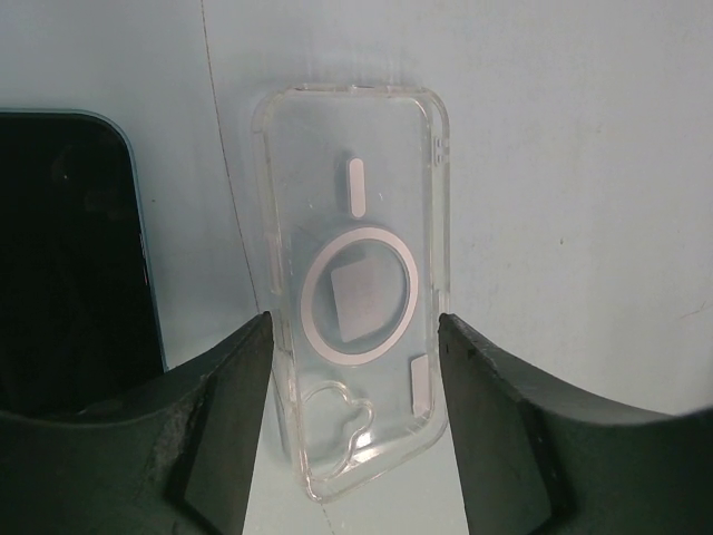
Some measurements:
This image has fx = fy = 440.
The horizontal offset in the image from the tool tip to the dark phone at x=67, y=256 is 7.8 cm left.
